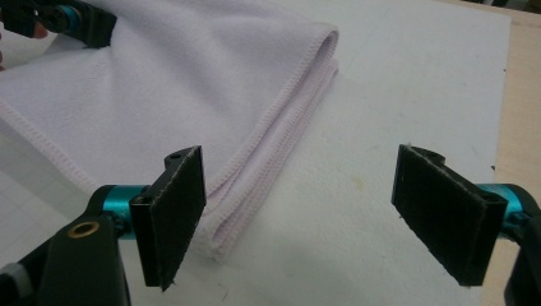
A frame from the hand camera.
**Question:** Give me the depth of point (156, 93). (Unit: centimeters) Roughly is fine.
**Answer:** 20 cm

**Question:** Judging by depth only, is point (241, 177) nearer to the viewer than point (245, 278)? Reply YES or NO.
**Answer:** NO

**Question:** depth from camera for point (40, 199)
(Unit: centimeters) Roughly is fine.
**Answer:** 17 cm

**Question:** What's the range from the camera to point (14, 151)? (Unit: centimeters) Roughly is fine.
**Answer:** 19 cm

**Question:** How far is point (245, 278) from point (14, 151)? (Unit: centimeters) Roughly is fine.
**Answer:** 19 cm

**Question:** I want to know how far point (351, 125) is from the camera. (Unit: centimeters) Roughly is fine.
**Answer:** 20 cm

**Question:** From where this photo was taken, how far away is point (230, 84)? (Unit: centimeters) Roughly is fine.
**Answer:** 19 cm

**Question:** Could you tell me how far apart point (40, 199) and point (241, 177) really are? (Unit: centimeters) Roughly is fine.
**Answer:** 12 cm

